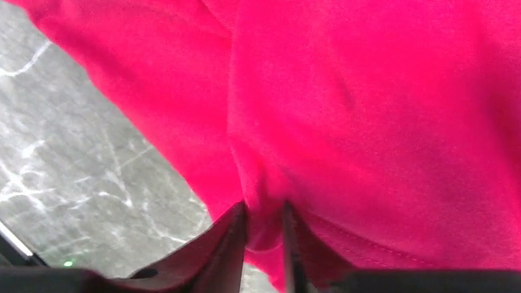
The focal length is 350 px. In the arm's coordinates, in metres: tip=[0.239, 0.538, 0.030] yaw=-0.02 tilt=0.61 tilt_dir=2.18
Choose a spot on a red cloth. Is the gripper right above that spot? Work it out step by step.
Red cloth: pixel (369, 92)
Going straight down, the gripper lands at: (263, 211)
Error right in the image ≈ 0.040 m
Error up in the image ≈ 0.055 m
Image right, in the arm's axes = (cos(yaw), sin(yaw)) = (cos(-0.02), sin(-0.02)) = (1.000, -0.020)
Image up, in the arm's axes = (-sin(yaw), cos(yaw)) = (0.020, 1.000)
Move = error right × image right + error up × image up = 0.040 × (1.000, -0.020) + 0.055 × (0.020, 1.000) = (0.041, 0.054) m
New position = tip + move = (0.239, 0.538) + (0.041, 0.054) = (0.280, 0.592) m
Distance to move = √(0.041² + 0.054²) = 0.068 m
Lined up (within 0.02 m)? 0.068 ≥ 0.02, so no
